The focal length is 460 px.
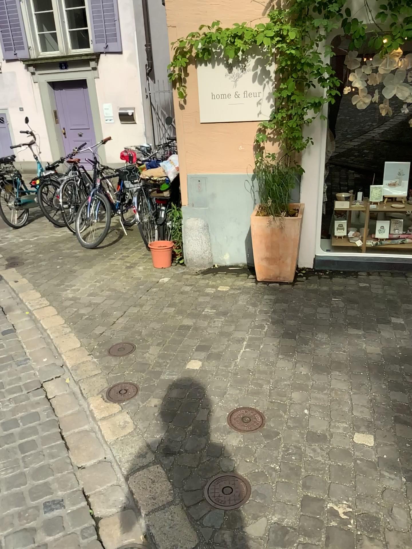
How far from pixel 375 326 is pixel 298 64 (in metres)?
2.05

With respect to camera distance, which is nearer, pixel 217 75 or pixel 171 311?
pixel 171 311

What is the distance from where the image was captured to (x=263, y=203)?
3736mm

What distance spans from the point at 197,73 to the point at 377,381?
2818 millimetres

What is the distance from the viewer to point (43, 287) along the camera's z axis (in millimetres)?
4191

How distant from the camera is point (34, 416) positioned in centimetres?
247

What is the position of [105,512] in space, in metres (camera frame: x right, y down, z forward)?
(-0.40, 0.99, 1.84)

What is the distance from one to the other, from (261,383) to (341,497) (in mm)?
821

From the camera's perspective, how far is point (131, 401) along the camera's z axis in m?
2.44

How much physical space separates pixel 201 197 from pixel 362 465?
290cm

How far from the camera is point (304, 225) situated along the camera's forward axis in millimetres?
4137

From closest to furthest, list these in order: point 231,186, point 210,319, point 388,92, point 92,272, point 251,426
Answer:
point 251,426
point 210,319
point 388,92
point 231,186
point 92,272

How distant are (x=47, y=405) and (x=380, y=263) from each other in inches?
123

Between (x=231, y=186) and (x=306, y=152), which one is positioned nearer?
(x=306, y=152)

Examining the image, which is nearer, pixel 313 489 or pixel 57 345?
pixel 313 489

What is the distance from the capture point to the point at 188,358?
2844mm

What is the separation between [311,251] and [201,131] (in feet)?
4.89

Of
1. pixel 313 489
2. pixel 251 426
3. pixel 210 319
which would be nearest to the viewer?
pixel 313 489

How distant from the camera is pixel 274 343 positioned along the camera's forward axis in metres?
2.97

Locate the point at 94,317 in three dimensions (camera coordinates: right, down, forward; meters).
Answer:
(-0.85, 0.37, 3.49)

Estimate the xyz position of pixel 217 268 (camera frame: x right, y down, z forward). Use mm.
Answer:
(115, -4, 4496)

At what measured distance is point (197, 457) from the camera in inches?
79.4

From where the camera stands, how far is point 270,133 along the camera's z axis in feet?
12.9
